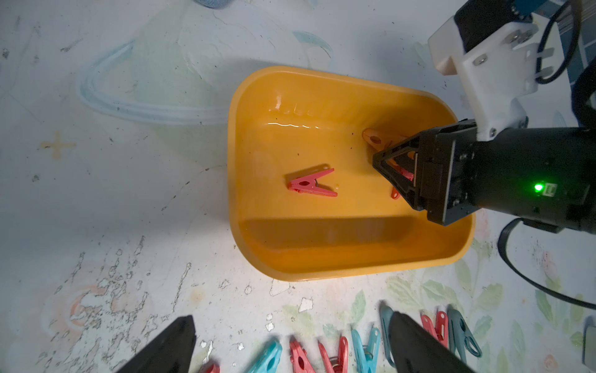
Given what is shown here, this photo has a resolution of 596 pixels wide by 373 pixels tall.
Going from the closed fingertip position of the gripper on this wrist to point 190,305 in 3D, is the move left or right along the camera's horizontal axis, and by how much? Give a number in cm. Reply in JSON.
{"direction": "left", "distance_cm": 9.3}

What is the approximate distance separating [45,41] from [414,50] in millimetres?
436

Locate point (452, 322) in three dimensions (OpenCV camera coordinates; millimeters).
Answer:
(203, 147, 263)

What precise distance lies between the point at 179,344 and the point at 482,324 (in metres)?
0.385

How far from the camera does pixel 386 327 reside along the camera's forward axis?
0.772 feet

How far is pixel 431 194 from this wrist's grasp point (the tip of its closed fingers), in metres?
0.130

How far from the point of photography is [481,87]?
5.33 inches

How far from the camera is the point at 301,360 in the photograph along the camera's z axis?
20.6cm

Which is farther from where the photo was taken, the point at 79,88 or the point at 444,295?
the point at 444,295

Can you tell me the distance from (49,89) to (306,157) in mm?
242

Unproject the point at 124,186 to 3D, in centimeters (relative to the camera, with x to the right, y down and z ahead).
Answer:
(-15.3, -1.0, 19.1)

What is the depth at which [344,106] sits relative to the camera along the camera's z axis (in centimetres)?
22.3

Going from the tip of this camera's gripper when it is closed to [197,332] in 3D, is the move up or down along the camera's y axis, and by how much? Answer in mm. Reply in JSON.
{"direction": "down", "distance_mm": 64}

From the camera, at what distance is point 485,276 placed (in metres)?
0.299

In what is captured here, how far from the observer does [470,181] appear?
0.145 meters

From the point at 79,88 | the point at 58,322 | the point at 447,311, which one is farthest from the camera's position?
the point at 447,311

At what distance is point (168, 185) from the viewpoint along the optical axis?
201mm

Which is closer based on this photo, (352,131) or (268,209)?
(268,209)

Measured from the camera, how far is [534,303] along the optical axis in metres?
0.322

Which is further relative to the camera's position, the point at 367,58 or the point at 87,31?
the point at 367,58

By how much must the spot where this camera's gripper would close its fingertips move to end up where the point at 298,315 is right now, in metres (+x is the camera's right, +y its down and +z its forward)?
(0.006, 0.064, 0.123)

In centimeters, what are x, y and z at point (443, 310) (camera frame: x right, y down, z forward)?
(19.7, 13.6, 27.1)

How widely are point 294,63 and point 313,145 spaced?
3.95 inches

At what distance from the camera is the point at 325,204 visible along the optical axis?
0.784 feet

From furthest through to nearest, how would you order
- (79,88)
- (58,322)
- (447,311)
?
(447,311) → (79,88) → (58,322)

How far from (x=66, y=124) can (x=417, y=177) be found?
0.997 feet

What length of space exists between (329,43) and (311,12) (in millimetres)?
44
